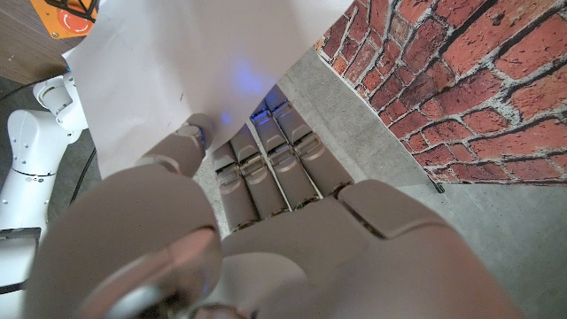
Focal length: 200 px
### More than 0.6 metres between the camera and the spot at <344, 77>?
yep

### Which is nearer to us in this shot, the spot at <500, 34> or the spot at <478, 136>?
the spot at <500, 34>

### closer one? the spot at <456, 156> / the spot at <504, 224>
the spot at <456, 156>

### Could you check if the spot at <507, 67> is closer to the camera than 0.17 metres?
nope

